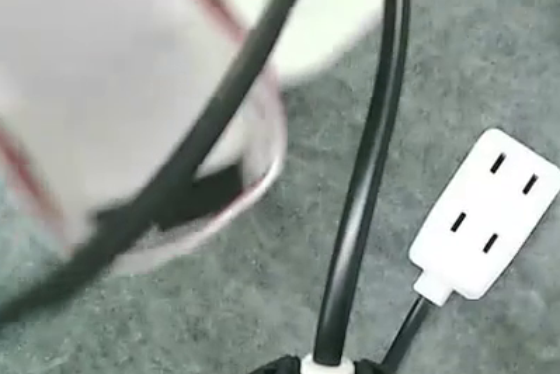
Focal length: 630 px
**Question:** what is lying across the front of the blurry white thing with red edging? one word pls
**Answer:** cable

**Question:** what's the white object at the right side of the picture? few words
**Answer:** white outlet block

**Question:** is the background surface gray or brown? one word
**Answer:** gray

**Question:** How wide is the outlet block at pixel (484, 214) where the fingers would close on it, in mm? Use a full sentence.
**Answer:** The outlet block at pixel (484, 214) has a width of 30 millimeters.

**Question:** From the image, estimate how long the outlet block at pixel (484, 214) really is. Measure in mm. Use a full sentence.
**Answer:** Based on the photo, the length of the outlet block at pixel (484, 214) is estimated at 57 millimeters.

